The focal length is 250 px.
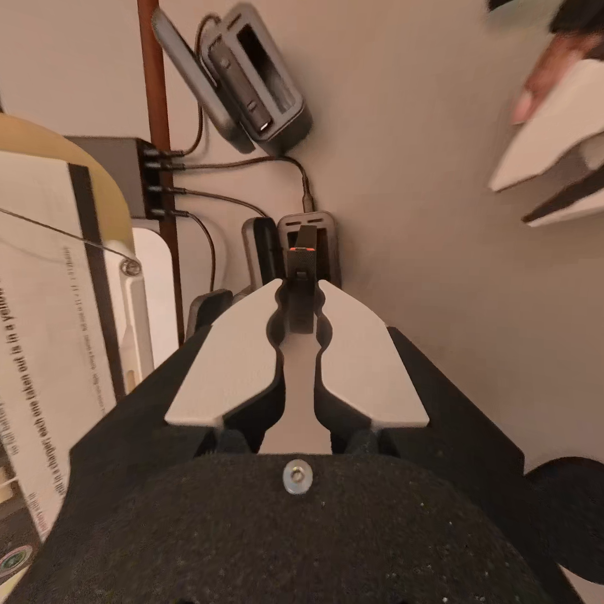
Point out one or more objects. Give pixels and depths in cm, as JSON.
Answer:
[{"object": "printed sign", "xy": [42, 294], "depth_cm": 14.6}, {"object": "dark grey charger", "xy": [329, 225], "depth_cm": 19.8}, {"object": "black USB hub", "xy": [143, 176], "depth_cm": 23.4}, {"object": "black battery", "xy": [300, 261], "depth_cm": 13.2}]

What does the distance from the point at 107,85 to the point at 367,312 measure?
1.050 feet

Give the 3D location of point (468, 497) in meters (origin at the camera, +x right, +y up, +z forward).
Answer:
(0.033, -0.039, 0.050)

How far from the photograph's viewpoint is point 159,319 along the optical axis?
298 mm

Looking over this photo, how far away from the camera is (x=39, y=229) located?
140 millimetres

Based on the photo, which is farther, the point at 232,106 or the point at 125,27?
the point at 125,27

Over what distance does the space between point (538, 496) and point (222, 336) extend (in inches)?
15.83

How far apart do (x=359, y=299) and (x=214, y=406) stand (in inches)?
8.45

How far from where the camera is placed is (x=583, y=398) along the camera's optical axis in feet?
0.847

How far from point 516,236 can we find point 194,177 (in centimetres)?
30.4

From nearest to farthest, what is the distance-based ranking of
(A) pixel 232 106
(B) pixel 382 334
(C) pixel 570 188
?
1. (B) pixel 382 334
2. (C) pixel 570 188
3. (A) pixel 232 106

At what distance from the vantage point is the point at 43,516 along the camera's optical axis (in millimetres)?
172

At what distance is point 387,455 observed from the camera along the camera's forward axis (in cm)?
6.1

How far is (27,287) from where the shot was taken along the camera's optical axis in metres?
0.141

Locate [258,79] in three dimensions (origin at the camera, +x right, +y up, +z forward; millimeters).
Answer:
(-30, 153, 174)

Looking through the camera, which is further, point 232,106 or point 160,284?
point 160,284

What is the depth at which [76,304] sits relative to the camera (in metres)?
0.160

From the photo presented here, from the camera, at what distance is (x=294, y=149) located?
22.9 cm
